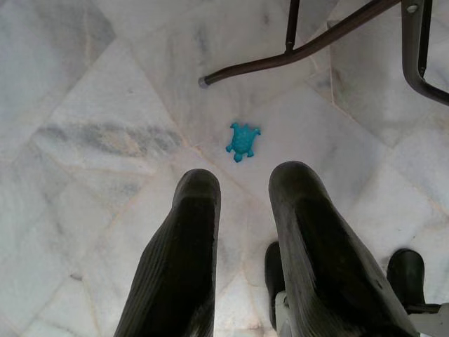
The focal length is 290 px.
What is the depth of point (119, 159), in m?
0.66
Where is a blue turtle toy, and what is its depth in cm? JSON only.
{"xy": [242, 140], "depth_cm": 63.1}
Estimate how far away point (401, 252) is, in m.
0.60
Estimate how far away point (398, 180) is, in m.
0.61
